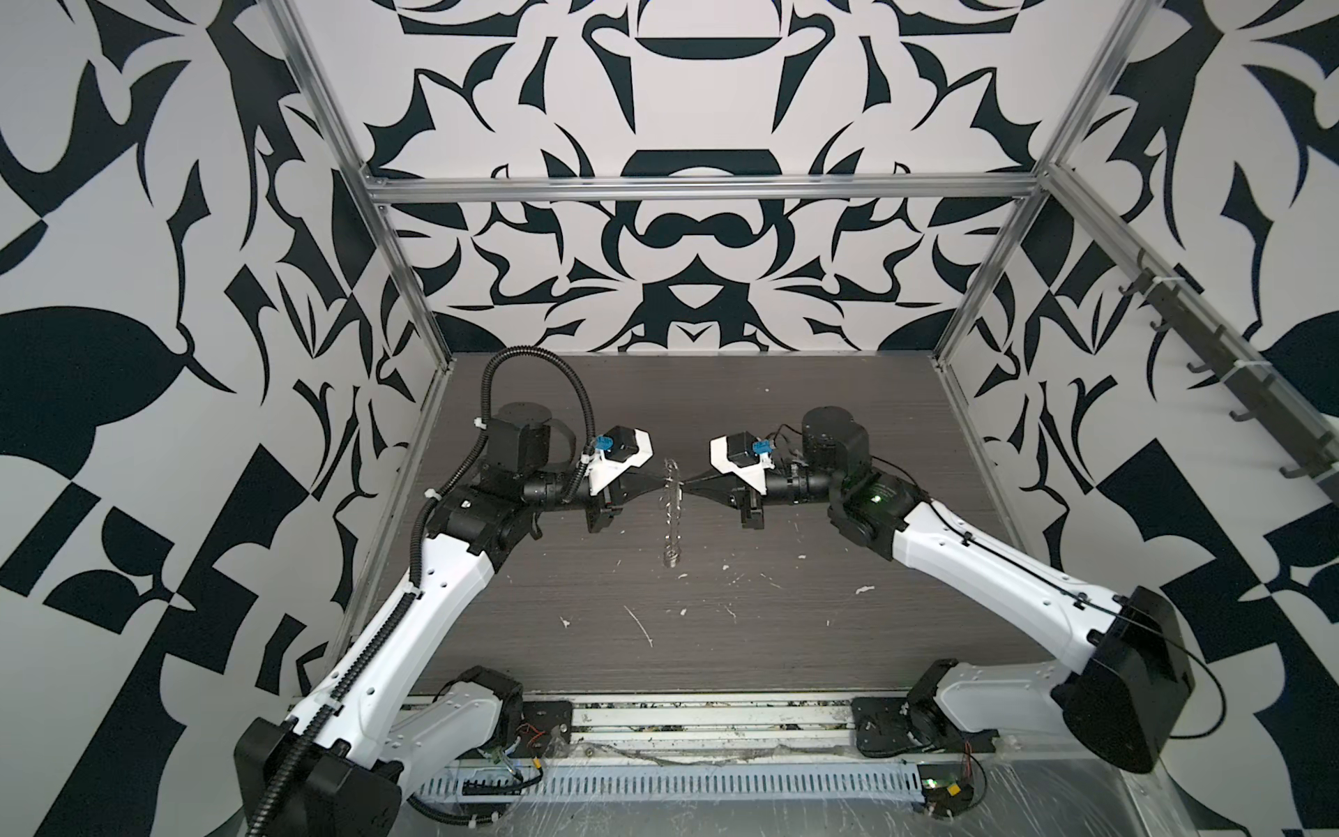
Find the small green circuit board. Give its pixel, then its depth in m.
(947, 794), 0.715 m
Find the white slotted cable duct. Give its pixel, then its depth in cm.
(599, 782), 71.6 cm
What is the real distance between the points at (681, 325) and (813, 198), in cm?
39.0
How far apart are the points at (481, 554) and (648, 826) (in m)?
0.47
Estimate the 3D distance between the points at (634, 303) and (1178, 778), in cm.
115.4
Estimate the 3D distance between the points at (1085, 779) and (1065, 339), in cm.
65.6
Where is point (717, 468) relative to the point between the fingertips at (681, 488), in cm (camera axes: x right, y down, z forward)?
3.9, -3.5, -8.7
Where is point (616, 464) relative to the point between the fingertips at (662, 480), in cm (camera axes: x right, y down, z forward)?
-4.8, -3.2, -10.6
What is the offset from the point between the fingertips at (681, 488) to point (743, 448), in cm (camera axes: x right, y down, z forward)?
6.4, -6.0, -11.3
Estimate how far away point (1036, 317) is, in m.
0.97
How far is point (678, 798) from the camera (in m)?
0.71
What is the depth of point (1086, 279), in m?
0.86
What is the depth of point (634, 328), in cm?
121.6
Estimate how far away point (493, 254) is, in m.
1.07
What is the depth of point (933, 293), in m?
1.14
